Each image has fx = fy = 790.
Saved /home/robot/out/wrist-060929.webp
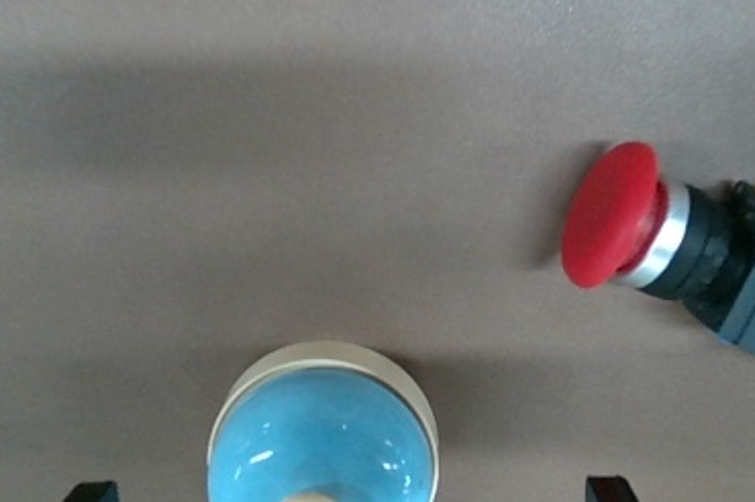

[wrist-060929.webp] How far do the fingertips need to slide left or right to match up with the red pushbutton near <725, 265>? right: 8.8 cm
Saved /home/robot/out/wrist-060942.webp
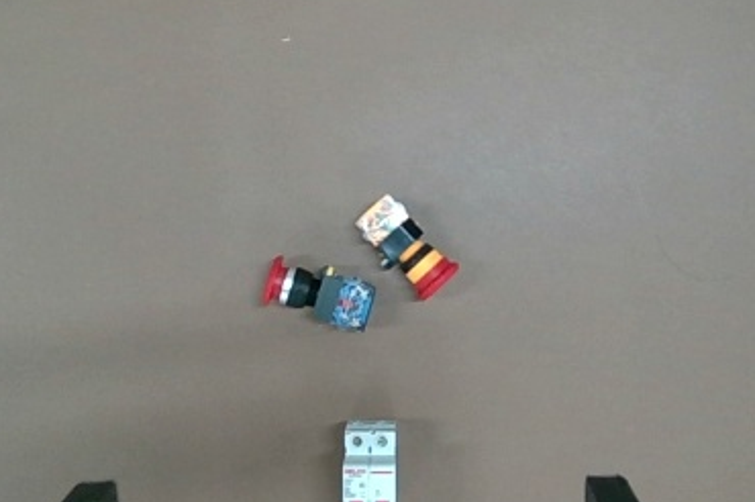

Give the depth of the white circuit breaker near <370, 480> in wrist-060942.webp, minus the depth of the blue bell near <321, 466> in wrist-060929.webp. 33.8 cm
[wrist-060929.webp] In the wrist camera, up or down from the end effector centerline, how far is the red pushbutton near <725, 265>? up: 4.2 cm
